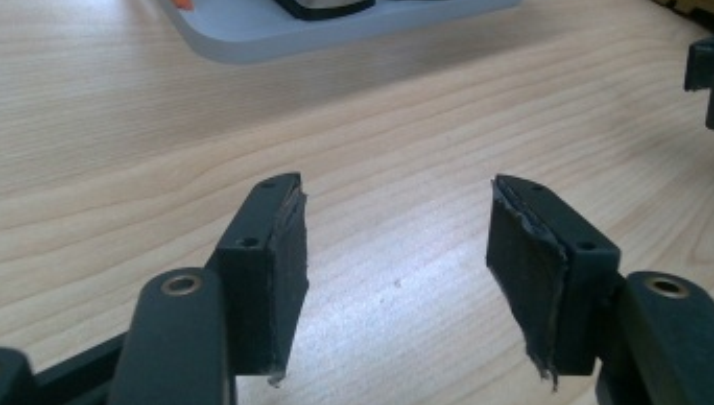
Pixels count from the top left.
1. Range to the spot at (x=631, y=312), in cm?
~6.8cm.
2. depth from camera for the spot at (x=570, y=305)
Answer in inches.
~3.1in.
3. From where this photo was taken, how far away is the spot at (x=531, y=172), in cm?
~21.3cm.
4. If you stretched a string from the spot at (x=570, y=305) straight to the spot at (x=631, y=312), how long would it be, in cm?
~1.1cm.
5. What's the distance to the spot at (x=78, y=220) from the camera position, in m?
~0.154m.
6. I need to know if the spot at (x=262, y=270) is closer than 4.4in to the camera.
Yes.
